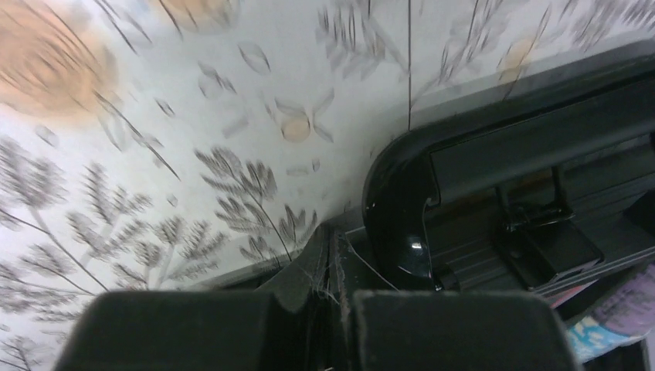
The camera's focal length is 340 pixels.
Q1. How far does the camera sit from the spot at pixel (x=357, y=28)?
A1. Estimated at 88 mm.

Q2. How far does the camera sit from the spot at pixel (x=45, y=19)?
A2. Estimated at 68 mm.

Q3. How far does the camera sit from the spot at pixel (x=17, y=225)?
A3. Estimated at 102 mm.

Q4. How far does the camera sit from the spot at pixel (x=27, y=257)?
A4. Estimated at 113 mm.

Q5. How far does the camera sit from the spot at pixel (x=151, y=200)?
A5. Estimated at 110 mm.

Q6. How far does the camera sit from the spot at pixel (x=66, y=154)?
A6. Estimated at 90 mm.

